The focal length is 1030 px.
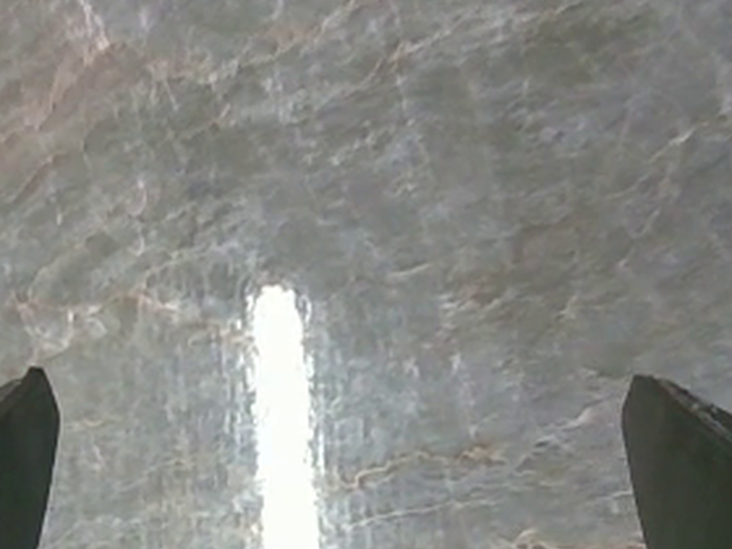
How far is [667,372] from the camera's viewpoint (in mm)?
250

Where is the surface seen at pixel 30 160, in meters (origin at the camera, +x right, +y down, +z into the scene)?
(-0.097, -0.033, 0.294)

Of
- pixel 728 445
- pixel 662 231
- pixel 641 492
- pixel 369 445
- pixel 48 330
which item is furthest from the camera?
pixel 48 330

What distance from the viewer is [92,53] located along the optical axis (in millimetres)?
289

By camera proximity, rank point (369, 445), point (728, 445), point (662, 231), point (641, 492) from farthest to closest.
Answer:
point (369, 445)
point (662, 231)
point (641, 492)
point (728, 445)

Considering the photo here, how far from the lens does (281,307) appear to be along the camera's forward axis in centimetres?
27.6

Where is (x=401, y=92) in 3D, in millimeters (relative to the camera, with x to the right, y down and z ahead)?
(9, -47, 266)

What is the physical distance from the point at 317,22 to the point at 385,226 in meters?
0.06

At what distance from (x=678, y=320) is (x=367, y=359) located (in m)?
0.08

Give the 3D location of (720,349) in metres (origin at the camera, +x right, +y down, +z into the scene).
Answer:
(0.085, 0.018, 0.247)

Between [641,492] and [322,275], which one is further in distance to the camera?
[322,275]

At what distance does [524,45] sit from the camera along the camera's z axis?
0.26 metres

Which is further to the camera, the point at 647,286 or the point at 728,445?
the point at 647,286

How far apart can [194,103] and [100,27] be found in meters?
0.04

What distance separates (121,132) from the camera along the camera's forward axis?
0.29 m

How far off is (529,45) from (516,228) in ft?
0.15

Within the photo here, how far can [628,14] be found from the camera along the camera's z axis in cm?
25.1

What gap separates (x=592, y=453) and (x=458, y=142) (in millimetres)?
85

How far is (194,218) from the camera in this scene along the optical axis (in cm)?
28.2

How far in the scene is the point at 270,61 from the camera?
0.901 feet

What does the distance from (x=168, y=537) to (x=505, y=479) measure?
0.316 ft

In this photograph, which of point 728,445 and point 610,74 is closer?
point 728,445

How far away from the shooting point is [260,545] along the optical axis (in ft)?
0.91
